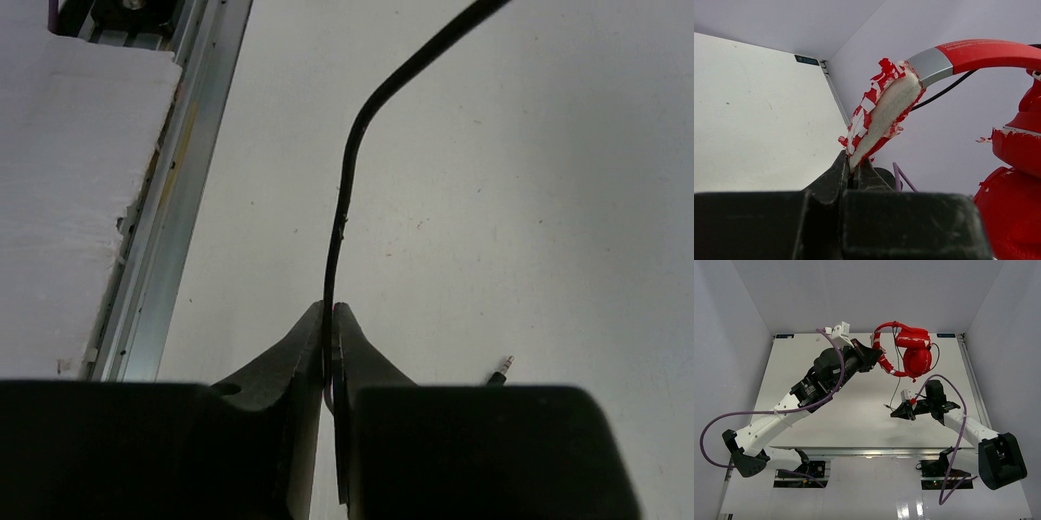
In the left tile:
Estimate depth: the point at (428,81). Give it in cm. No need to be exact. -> 36
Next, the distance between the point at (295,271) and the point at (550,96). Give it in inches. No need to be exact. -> 11
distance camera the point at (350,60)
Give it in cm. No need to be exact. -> 36
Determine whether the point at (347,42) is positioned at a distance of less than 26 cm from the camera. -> No
